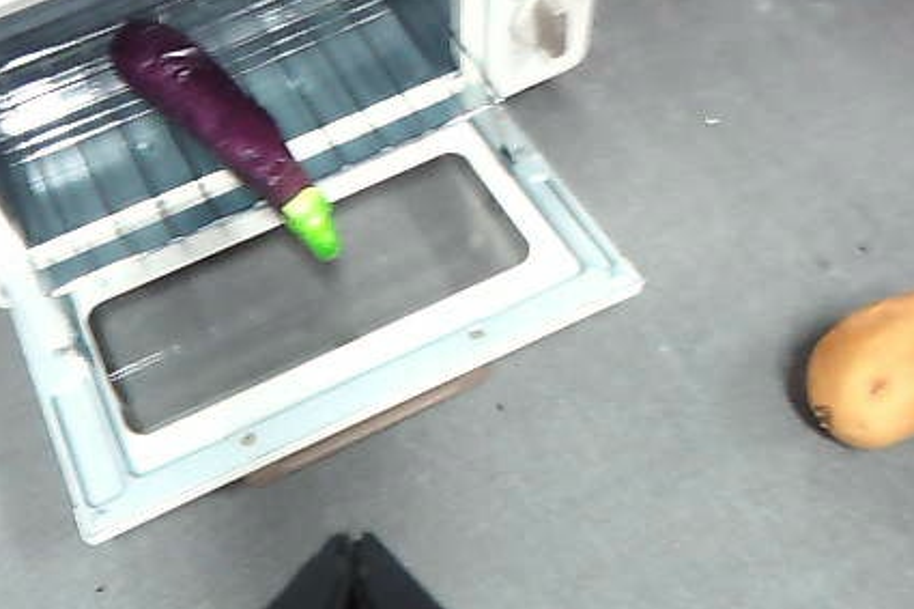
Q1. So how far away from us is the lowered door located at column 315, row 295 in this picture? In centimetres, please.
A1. Around 55 cm

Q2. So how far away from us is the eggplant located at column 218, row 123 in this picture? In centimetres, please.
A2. Around 46 cm

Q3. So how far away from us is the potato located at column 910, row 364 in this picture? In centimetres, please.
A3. Around 43 cm

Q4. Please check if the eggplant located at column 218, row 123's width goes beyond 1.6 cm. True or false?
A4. True

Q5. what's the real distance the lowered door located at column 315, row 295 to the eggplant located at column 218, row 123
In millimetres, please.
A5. Around 123 mm

